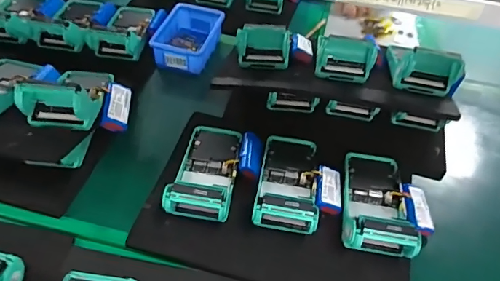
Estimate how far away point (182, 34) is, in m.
0.750
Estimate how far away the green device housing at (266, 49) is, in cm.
63.0
